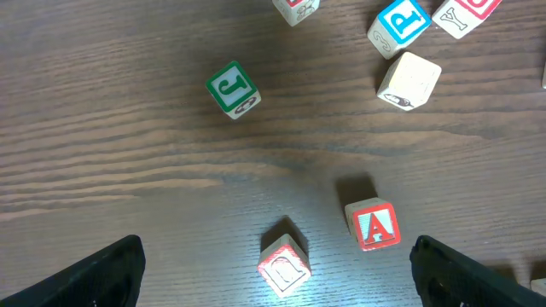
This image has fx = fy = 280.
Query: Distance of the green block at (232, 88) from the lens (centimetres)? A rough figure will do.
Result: About 20 centimetres
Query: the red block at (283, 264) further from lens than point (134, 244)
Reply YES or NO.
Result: YES
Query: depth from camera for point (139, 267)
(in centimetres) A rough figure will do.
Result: About 9 centimetres
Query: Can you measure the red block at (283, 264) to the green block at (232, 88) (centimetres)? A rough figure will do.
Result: About 13 centimetres
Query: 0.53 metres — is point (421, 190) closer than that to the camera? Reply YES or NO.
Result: YES
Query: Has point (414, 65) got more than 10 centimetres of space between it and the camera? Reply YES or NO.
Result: YES
